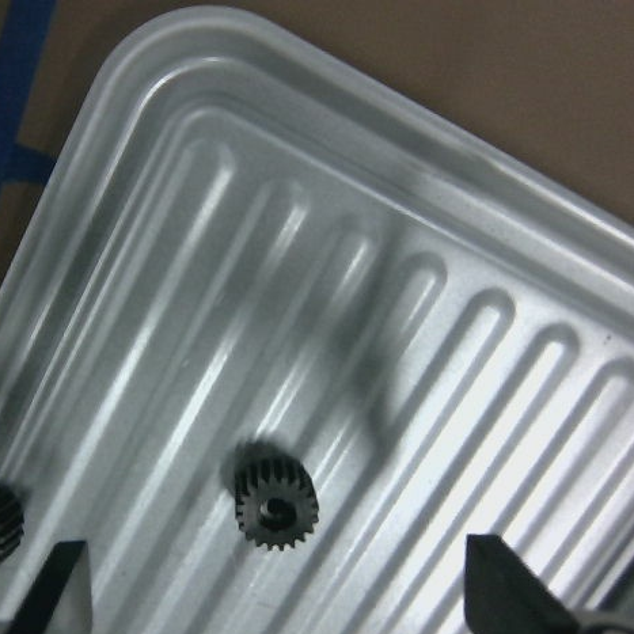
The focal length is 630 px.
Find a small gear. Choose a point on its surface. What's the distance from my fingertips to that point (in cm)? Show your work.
Where the fingertips would meet: pixel (273, 553), depth ≈ 16.0 cm
Small gear: pixel (276, 501), depth ≈ 16.4 cm
Forward = object depth − fingertip depth = 16.4 − 16.0 = 0.4 cm
Right of the fingertips ≈ 0.1 cm
Down from the fingertips ≈ -1.2 cm
Distance = √(forward² + right² + down²) = √(0.4² + 0.1² + (-1.2)²) = 1.3 cm
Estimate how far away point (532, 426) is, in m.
0.167
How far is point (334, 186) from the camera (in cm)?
15.3
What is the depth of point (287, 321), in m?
0.161
